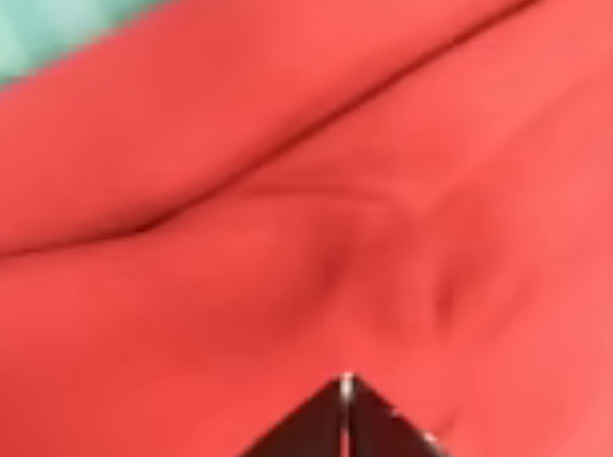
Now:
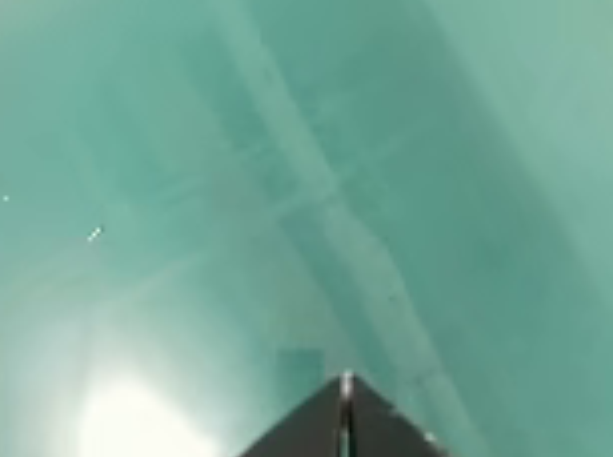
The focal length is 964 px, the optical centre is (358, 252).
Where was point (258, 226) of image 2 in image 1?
out of view
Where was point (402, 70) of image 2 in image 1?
out of view
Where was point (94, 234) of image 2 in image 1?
out of view
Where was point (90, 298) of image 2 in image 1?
out of view
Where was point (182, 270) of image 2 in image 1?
out of view
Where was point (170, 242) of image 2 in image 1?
out of view
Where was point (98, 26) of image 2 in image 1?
out of view
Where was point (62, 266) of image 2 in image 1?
out of view
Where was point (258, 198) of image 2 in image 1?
out of view
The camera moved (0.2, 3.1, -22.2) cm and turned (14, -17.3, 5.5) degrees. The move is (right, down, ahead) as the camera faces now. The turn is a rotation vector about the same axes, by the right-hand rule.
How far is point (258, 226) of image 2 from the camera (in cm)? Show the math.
Same point in image 1: out of view, so can't triangulate
Estimated depth ≈ 44.9 cm
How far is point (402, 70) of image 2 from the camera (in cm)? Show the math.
Same point in image 1: out of view, so can't triangulate
Estimated depth ≈ 45.9 cm
